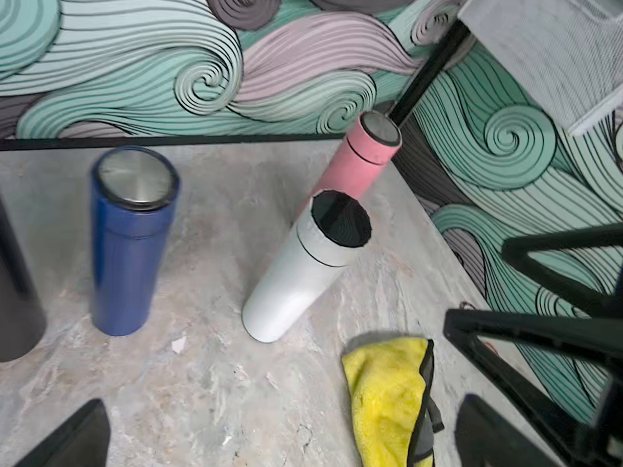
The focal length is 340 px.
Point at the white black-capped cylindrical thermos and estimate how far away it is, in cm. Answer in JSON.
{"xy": [291, 287], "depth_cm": 35.4}
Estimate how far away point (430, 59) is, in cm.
74.7
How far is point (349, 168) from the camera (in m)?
0.448
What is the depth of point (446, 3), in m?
0.651
